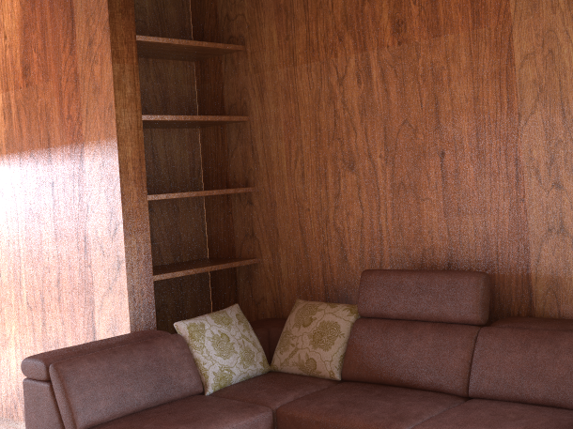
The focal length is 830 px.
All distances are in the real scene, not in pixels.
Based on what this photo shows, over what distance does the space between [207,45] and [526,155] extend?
176 centimetres

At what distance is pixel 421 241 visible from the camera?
3.73 metres

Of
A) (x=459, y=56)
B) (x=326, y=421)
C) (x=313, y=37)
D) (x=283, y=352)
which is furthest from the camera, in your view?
(x=313, y=37)

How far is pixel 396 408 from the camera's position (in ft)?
10.1

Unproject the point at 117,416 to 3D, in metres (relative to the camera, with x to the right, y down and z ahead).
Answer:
(-0.65, 0.77, 3.30)

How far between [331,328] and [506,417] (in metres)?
1.04

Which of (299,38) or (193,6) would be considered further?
(193,6)

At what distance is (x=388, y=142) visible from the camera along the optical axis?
12.5 ft

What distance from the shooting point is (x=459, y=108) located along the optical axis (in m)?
3.53

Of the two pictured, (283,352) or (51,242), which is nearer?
(283,352)

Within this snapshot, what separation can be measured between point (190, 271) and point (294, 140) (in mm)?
834

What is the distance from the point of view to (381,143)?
384 cm

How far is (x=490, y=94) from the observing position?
3418 mm

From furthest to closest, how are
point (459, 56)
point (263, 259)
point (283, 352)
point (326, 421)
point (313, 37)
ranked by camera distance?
point (263, 259) > point (313, 37) > point (283, 352) > point (459, 56) > point (326, 421)

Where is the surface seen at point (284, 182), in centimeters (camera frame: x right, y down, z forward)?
(-1, -17, 429)

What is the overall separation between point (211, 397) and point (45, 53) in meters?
1.94

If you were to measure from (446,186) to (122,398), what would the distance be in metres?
1.60

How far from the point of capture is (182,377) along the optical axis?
355 centimetres

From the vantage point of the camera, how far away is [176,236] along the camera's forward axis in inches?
181

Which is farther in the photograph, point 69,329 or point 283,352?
point 69,329

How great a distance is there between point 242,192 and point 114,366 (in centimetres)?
141

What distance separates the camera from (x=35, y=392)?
3.36 metres

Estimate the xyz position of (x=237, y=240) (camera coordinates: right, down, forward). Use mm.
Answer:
(-267, 141, 4576)
